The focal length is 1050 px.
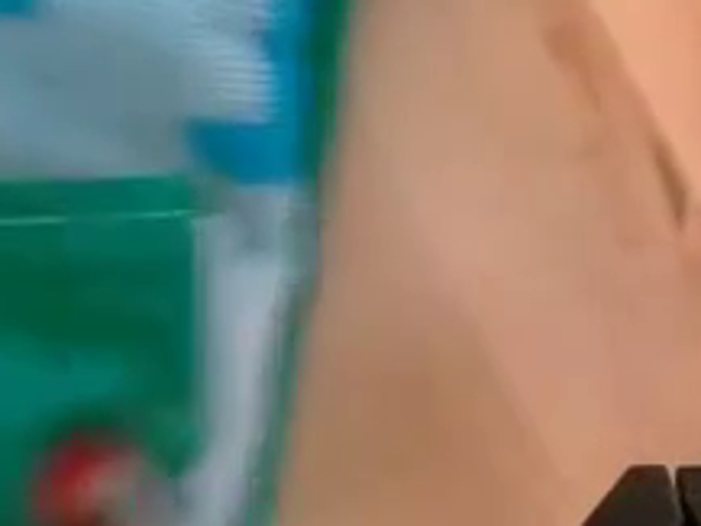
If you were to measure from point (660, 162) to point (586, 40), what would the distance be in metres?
0.025

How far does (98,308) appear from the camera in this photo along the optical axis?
16.0cm

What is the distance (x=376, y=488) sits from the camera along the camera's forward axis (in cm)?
17.4

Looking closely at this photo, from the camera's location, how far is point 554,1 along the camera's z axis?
0.179m

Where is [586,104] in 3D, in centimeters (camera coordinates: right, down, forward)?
(4.0, -2.7, 17.7)

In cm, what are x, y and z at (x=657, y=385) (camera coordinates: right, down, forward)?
(5.2, 2.1, 17.2)

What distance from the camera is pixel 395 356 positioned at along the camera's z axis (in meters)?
0.176

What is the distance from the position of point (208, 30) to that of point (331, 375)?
57mm

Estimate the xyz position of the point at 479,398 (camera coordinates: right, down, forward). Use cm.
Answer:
(2.2, 2.3, 17.4)

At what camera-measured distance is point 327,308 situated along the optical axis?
0.178 m

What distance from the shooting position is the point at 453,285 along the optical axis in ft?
0.578

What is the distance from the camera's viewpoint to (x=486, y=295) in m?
0.176

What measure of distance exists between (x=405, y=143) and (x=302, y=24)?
0.026 meters

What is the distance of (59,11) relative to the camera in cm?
16.0

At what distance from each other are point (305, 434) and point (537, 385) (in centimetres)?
3.9

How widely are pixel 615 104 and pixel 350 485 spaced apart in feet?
0.257

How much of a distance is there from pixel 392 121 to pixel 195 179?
3.6 cm

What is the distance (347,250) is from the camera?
0.585 feet
